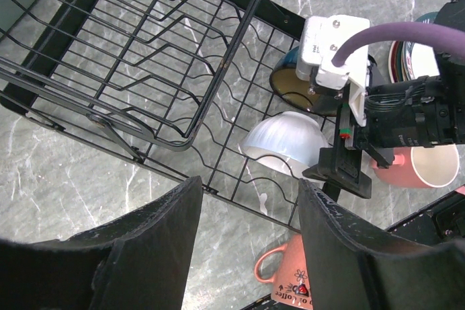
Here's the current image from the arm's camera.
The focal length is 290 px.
Gripper needs to go left or right to reach the mug located at (425, 167)?
From what I can see, right.
Is the round white ceramic bowl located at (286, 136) found on the right side of the jaws from the camera's view?
Yes.
How far must I push the gripper forward so the fingertips line up with the mug located at (425, 167)?
182mm along the approach axis.
